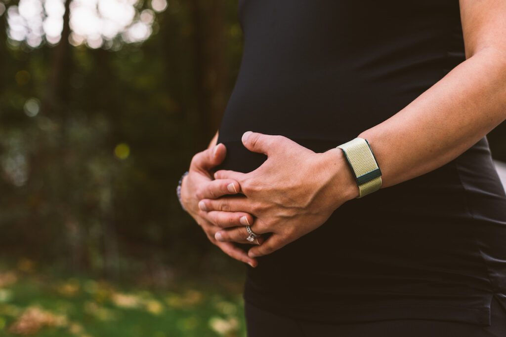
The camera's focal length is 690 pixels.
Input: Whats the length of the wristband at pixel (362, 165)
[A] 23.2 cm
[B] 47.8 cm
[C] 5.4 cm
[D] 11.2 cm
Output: [C] 5.4 cm
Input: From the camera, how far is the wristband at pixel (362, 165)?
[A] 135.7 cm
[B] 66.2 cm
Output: [B] 66.2 cm
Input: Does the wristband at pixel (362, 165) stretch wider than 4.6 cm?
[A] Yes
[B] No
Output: [B] No
